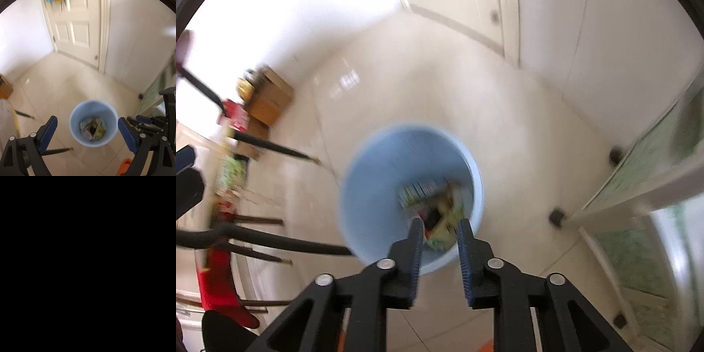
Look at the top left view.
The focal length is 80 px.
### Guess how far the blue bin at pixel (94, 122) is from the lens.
0.593 m, roughly.

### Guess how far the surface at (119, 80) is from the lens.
0.849 m, roughly.

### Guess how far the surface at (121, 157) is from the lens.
0.448 m, roughly.

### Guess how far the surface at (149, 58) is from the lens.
0.465 m, roughly.

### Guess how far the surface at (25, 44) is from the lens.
0.871 m, roughly.

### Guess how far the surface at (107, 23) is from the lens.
0.484 m, roughly.

